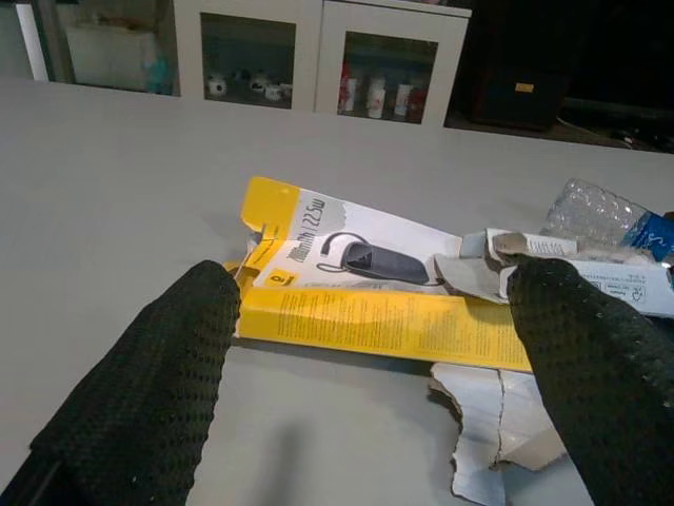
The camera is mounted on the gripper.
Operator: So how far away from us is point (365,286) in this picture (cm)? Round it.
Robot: Around 24cm.
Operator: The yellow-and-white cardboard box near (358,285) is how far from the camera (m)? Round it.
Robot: Looks like 0.24m.
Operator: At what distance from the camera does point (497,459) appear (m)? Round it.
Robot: I'd say 0.18m.
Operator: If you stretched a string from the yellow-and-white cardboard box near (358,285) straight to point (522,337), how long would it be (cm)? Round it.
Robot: Roughly 15cm.
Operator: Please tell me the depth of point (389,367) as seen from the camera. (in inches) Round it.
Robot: About 9in from the camera.
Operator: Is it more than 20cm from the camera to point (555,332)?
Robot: no
